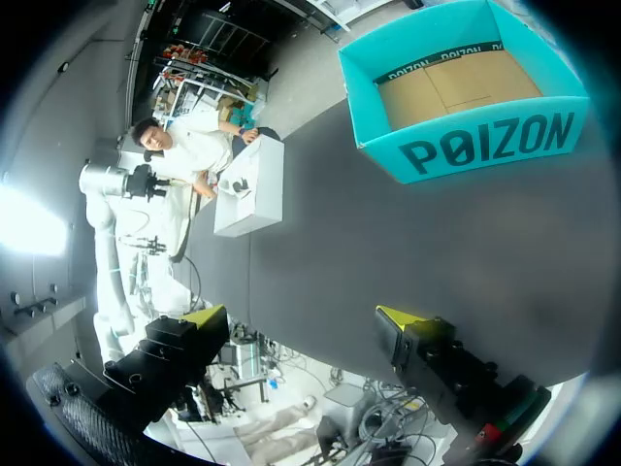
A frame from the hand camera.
> From this vantage point, how far off is pixel (400, 104)?
~0.355 m
> Quick one: depth of pixel (158, 262)?
~3.713 m
> For this image, determine the depth of pixel (291, 216).
~0.602 m
> Camera distance of pixel (301, 232)?
~0.562 m
> camera to pixel (424, 99) distance pls
~0.310 m
> please estimate depth for pixel (226, 349)
~1.757 m
> In this image, is pixel (334, 403) over 0.68 m away from the camera? Reply YES or NO.
YES
> how far pixel (158, 262) from pixel (424, 99)
~4.955 m
